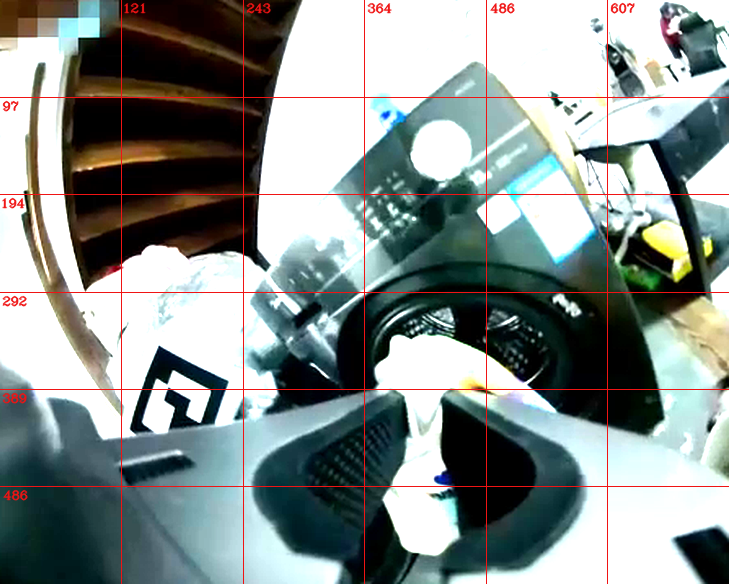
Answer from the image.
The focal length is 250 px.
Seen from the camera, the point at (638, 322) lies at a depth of 22 cm.
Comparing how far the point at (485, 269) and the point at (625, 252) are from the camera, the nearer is the point at (485, 269).
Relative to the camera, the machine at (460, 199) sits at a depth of 25 cm.
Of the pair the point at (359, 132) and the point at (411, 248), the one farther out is the point at (359, 132).
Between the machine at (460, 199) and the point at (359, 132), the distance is 150 cm.
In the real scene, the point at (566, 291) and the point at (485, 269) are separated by 11 cm, point to point.
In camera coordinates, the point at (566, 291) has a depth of 24 cm.
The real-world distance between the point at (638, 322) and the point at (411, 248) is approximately 36 cm.
